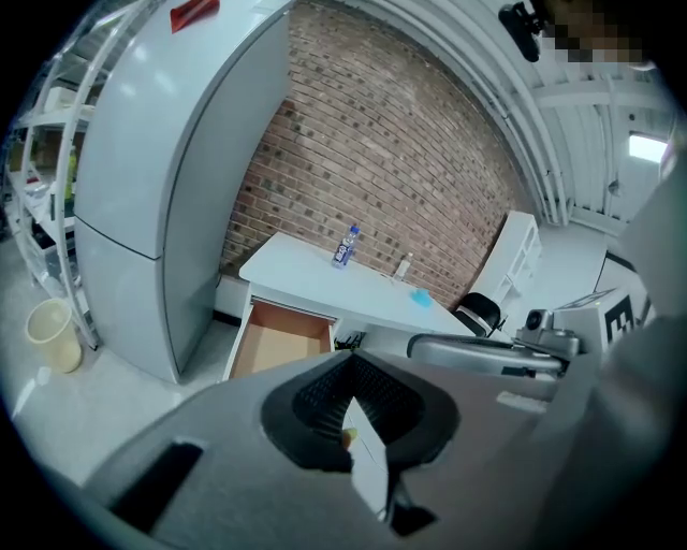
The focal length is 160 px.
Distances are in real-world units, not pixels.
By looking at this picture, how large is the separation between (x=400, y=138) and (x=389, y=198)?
394 millimetres

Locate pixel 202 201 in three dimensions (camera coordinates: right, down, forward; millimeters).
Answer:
(-492, -246, 414)

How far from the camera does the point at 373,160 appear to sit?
2.713 feet

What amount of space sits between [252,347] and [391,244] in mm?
968

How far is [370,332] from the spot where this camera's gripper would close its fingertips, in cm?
111.4

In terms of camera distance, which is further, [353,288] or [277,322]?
[353,288]

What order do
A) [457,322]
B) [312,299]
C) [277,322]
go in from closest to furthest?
1. [312,299]
2. [277,322]
3. [457,322]

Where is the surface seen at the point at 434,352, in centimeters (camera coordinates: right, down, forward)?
(5.4, 4.9, 8.8)

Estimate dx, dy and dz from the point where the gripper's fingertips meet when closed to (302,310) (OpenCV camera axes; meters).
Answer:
(-0.156, 0.069, 0.405)

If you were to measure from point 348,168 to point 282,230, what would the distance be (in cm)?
51.3

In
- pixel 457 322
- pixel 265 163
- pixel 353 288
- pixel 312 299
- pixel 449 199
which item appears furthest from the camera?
pixel 449 199

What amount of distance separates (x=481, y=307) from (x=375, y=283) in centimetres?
114.8

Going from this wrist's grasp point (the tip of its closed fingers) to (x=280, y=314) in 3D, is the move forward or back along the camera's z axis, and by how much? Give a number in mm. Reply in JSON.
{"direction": "forward", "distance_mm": 397}

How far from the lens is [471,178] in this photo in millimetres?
1003

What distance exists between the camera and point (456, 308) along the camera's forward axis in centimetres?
156.8

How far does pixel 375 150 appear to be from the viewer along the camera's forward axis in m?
0.804

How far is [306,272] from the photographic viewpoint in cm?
55.6

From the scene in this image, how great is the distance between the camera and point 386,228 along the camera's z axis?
1018 millimetres

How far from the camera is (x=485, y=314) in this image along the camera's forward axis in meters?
1.141

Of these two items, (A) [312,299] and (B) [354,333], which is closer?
(A) [312,299]

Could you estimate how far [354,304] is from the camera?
502 millimetres

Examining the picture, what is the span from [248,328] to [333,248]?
0.661m

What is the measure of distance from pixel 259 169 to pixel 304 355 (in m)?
0.920

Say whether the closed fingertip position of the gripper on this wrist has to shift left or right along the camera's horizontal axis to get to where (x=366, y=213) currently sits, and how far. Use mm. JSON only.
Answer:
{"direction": "right", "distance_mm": 109}

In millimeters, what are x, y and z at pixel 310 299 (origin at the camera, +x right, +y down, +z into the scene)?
(-96, 67, 417)

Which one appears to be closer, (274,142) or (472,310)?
(274,142)

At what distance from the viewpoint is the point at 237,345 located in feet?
1.141
